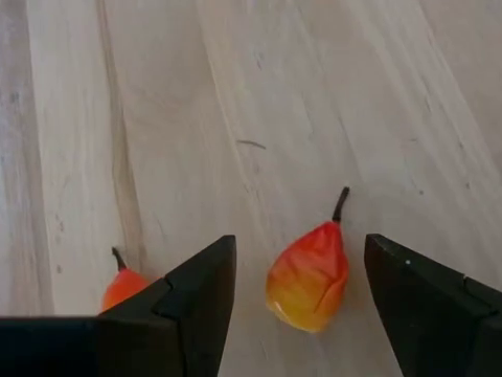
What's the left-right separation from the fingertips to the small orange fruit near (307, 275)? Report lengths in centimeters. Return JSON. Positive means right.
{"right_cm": 0.2}
